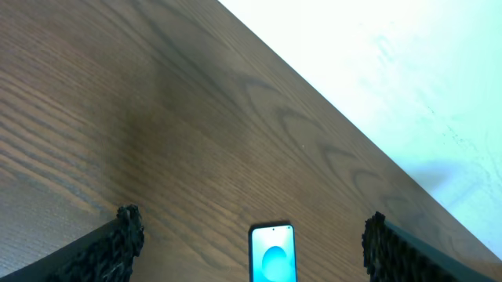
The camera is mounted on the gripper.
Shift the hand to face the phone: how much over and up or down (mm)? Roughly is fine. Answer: You'd go 28 millimetres right and 226 millimetres down.
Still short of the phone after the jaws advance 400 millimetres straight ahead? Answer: No.
